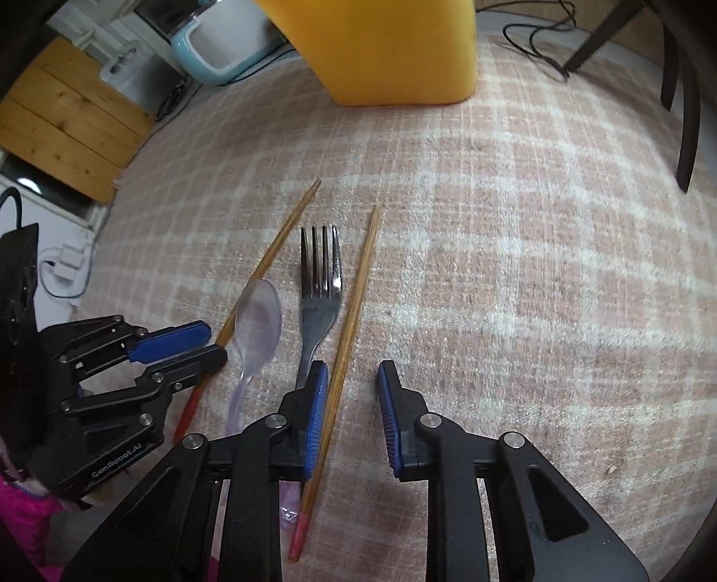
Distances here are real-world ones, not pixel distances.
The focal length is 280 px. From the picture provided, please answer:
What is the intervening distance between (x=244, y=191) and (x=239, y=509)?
0.214m

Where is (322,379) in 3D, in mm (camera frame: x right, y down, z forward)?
(-13, 34, 110)

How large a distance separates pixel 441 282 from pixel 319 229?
0.079 metres

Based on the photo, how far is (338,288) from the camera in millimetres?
145

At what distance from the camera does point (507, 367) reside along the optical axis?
0.109 metres

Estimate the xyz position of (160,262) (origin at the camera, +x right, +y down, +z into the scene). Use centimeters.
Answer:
(-19.3, -3.5, 22.5)

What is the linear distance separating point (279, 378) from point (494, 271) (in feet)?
0.417

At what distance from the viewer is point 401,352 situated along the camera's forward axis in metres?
0.129

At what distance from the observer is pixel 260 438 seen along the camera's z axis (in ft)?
0.230

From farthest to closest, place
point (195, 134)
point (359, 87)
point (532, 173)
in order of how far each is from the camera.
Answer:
point (195, 134) → point (359, 87) → point (532, 173)

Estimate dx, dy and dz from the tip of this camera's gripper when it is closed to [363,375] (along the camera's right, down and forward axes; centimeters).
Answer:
(0.4, 0.2, 0.3)

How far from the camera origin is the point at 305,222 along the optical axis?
0.168m

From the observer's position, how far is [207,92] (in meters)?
0.336

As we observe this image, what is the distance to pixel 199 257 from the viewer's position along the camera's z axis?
0.199 meters

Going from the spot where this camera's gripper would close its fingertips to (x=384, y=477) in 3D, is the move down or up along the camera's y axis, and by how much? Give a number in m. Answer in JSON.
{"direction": "down", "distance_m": 0.052}

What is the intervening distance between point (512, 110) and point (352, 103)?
123 mm

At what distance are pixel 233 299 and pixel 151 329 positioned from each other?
117 millimetres

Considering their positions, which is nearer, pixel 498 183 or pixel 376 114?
pixel 498 183

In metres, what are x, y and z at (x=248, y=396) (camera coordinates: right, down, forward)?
(-0.064, 0.060, 0.151)

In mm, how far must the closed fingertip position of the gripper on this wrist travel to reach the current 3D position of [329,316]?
33

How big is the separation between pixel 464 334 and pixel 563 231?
0.079 meters

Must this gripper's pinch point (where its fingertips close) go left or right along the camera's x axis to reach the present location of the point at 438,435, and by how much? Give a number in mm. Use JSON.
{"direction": "right", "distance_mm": 24}

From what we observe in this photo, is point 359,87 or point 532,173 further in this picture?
point 359,87

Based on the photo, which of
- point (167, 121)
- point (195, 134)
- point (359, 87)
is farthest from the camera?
point (167, 121)

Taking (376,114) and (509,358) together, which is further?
(376,114)

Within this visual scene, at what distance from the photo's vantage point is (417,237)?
0.140 meters

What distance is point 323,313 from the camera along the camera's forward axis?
0.145 meters
